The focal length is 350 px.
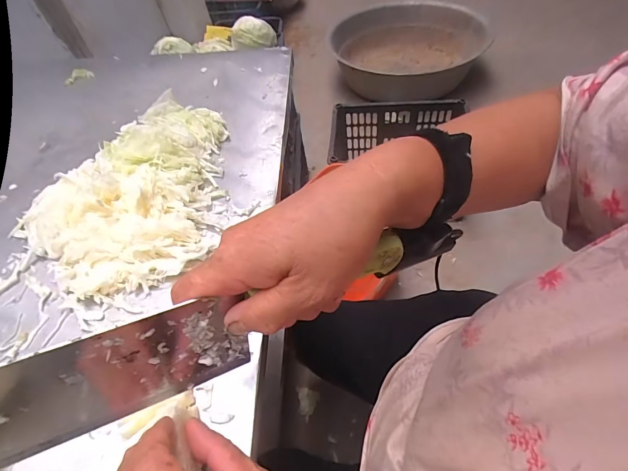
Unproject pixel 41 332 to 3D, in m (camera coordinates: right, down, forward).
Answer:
(-0.242, 0.086, 0.315)

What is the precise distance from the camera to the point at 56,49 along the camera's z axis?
1103 millimetres

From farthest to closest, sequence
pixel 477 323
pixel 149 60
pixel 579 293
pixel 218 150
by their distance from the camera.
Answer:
pixel 149 60
pixel 218 150
pixel 477 323
pixel 579 293

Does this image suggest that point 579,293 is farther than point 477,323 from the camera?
No

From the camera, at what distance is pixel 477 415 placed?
254 millimetres

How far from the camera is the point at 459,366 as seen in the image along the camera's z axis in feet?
0.958

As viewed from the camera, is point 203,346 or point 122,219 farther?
point 122,219

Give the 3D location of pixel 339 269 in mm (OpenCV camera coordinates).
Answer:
(13, 17, 180)

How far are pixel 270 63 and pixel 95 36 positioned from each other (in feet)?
3.614

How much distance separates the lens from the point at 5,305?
1.084ft

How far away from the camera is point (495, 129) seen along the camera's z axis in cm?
24.8

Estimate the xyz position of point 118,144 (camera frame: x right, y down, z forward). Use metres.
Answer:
(-0.221, -0.103, 0.401)

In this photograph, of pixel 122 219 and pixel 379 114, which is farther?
pixel 379 114

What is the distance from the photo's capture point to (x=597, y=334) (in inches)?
7.49

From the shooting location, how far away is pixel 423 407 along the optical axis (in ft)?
1.064

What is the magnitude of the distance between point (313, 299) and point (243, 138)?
322 mm

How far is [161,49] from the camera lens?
88.4cm

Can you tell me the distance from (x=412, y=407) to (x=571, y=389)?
0.683ft

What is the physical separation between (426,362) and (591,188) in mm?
252

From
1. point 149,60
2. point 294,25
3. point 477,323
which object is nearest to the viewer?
point 477,323

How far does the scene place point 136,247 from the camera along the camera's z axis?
0.321m

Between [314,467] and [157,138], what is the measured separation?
557 mm

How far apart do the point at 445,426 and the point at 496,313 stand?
0.098m
